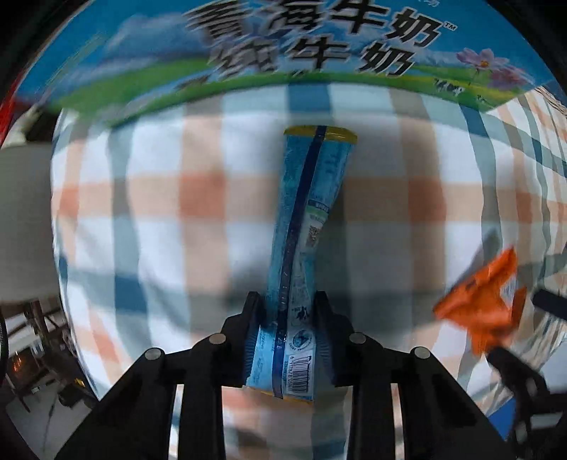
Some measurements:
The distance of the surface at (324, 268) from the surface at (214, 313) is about 7 centimeters.
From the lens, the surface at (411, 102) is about 11 centimeters away.
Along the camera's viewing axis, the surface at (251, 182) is 12 centimeters out.
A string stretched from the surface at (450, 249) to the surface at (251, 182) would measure 14 centimeters.
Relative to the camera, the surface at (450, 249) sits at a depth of 12 centimeters.
